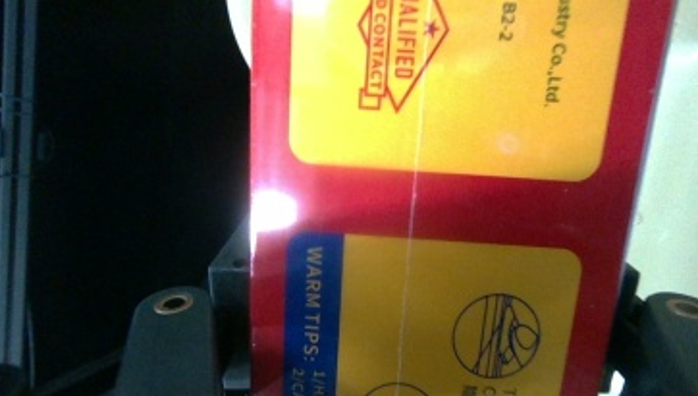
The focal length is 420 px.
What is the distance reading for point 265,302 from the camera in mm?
70

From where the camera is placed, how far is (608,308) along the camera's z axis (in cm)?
6.6

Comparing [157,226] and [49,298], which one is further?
[157,226]

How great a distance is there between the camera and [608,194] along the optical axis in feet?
0.204

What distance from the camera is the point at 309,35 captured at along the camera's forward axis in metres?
0.061

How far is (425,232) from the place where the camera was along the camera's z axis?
0.065 meters

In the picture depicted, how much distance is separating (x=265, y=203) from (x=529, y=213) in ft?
0.135

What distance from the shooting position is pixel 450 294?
67 mm

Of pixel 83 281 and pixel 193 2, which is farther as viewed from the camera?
pixel 193 2

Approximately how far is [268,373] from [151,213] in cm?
86.6

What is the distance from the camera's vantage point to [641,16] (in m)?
0.057

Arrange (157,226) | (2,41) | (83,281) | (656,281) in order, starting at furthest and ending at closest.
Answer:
(157,226), (83,281), (2,41), (656,281)

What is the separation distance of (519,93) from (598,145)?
1.4 cm

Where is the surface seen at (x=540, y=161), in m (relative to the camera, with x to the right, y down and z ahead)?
(0.029, -0.005, 0.062)

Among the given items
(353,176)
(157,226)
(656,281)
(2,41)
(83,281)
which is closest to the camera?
(353,176)

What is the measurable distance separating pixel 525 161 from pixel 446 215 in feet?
0.046

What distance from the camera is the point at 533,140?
0.201 feet

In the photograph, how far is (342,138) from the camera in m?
0.063

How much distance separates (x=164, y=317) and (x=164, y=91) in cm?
86.9

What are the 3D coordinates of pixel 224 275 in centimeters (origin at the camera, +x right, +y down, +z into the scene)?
(-2.2, 1.4, 7.5)

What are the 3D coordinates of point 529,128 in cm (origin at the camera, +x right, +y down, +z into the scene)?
(2.6, -1.0, 6.1)

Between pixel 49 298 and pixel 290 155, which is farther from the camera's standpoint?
pixel 49 298

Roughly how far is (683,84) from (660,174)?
0.045 m
